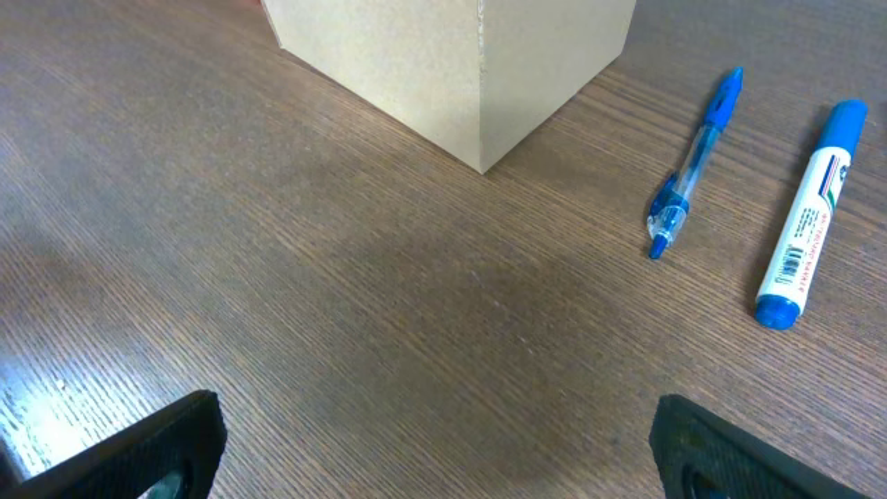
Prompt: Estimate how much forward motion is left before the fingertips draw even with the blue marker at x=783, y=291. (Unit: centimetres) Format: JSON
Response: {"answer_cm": 8.4}

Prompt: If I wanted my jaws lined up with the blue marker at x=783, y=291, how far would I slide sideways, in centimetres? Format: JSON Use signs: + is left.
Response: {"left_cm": -13.7}

